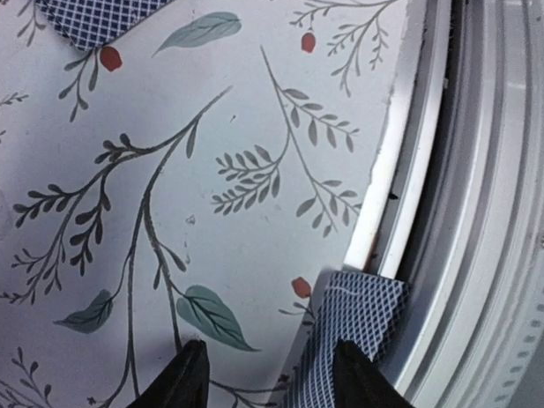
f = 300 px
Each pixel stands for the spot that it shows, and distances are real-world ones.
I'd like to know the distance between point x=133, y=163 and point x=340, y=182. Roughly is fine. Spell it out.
Seven centimetres.
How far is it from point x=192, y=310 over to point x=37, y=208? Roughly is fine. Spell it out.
Seven centimetres.
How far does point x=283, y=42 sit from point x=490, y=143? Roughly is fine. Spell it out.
Eleven centimetres.
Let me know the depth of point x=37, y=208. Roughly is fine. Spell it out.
Eight centimetres.
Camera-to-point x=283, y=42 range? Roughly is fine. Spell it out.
Ten centimetres.
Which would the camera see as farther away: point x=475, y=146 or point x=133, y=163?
Point x=475, y=146.
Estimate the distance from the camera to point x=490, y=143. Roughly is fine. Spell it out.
Twelve centimetres.
